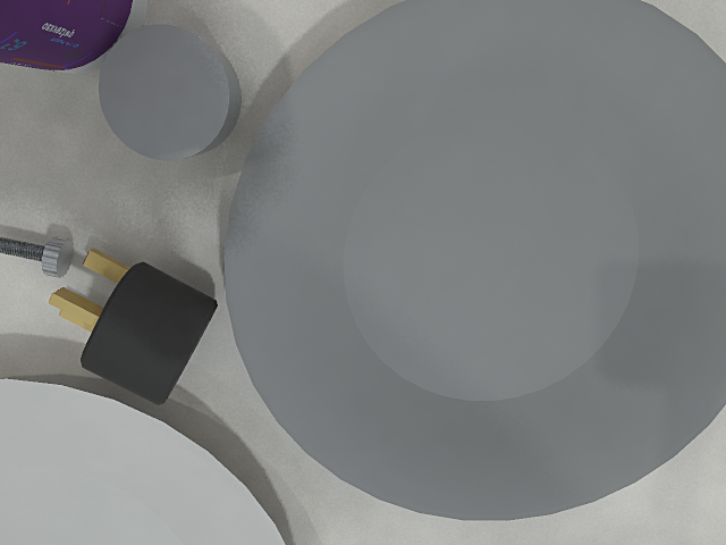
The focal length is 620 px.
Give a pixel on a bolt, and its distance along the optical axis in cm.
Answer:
(49, 256), 21.1 cm

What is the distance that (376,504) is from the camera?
0.26 metres

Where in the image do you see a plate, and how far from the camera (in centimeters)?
(506, 252), 22.7 centimeters

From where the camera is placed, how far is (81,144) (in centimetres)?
21.5

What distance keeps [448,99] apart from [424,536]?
175mm

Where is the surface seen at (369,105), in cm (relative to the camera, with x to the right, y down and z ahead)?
(0.2, -5.5, 20.5)

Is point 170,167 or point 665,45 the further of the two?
point 170,167

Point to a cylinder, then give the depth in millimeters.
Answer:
[169,92], 189 millimeters

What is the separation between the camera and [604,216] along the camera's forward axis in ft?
0.74

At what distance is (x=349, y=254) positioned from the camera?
0.739ft

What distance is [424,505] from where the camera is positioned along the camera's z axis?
0.23 m

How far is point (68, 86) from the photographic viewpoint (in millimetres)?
210

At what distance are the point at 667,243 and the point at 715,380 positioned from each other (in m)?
0.05

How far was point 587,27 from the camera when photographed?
0.648ft

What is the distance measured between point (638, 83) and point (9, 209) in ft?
0.73

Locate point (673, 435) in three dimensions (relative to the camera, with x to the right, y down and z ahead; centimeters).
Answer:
(11.2, 5.9, 23.0)

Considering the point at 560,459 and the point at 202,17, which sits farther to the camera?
the point at 560,459

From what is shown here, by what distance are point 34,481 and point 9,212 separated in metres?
0.11

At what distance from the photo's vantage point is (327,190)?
214mm

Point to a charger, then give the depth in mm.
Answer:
[138,326], 199 mm

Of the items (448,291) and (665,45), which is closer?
(665,45)
